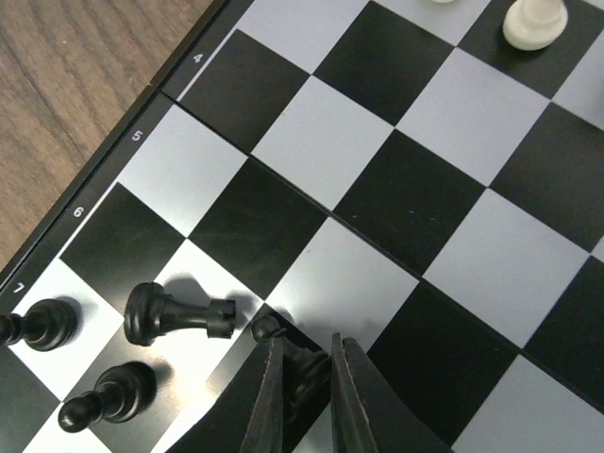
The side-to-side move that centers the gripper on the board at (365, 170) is 1.7 centimeters right.
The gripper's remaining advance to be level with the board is 3.5 centimeters.
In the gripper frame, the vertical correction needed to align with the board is 4.0 centimeters up.
